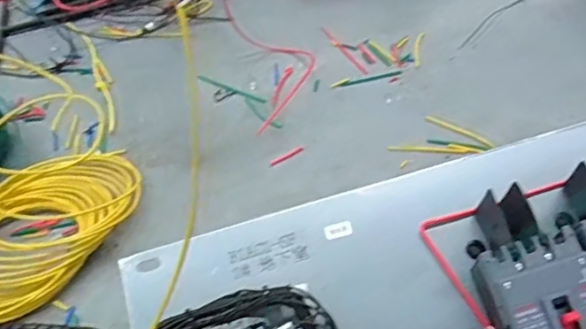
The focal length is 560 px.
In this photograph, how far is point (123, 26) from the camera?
0.912 metres

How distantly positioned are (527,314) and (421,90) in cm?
39.2

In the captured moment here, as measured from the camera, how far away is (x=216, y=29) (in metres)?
0.864

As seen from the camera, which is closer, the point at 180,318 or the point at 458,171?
the point at 180,318

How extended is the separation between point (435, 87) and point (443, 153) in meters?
0.126

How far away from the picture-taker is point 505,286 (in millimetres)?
385

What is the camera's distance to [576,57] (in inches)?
27.85

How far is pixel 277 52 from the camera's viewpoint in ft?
2.640

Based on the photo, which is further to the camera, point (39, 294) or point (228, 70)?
point (228, 70)

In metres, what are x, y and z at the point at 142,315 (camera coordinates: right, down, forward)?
(-0.122, 0.127, 0.480)

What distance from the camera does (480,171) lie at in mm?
512

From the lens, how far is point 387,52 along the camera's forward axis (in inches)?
30.53

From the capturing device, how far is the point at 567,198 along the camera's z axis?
469 mm

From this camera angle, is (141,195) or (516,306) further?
(141,195)

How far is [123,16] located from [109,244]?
17.20 inches

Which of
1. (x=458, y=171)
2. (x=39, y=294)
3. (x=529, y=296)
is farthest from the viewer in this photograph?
(x=39, y=294)

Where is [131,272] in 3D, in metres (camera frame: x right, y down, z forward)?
(-0.134, 0.094, 0.495)

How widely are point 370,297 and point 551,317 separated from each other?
153 mm

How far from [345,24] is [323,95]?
0.513 feet

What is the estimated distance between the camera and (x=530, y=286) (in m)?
0.381

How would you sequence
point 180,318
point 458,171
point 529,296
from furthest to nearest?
point 458,171 > point 180,318 > point 529,296

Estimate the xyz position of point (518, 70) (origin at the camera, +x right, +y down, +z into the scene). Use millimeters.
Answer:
(299, -125, 716)

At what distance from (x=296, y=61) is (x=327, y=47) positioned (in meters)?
0.052
